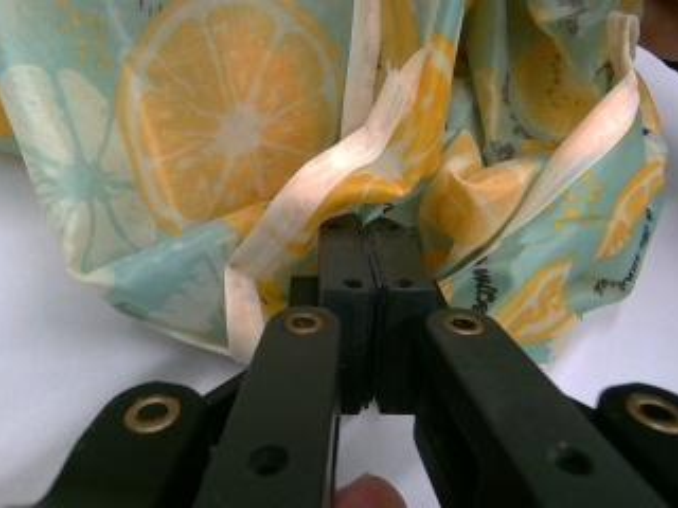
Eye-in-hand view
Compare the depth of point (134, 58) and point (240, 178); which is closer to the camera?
point (134, 58)
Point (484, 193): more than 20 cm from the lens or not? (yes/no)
no
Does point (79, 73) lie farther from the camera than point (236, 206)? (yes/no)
no
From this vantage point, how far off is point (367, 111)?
11.1 cm
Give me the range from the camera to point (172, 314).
10.1 cm
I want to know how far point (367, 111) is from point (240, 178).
3.6 cm
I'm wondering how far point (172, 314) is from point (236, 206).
3.2 cm
